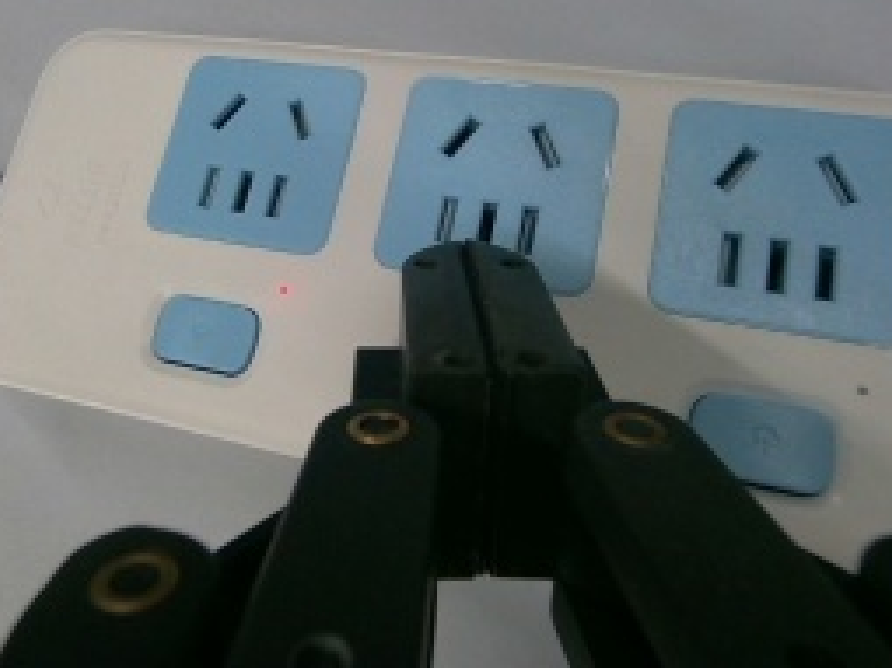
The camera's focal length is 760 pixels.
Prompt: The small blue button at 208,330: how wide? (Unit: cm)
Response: ~1.1 centimeters

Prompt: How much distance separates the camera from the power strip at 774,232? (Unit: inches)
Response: ~4.3 inches

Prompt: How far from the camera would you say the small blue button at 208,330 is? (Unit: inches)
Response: ~4.9 inches

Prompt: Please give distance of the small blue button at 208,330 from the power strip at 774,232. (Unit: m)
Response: ~0.087 meters

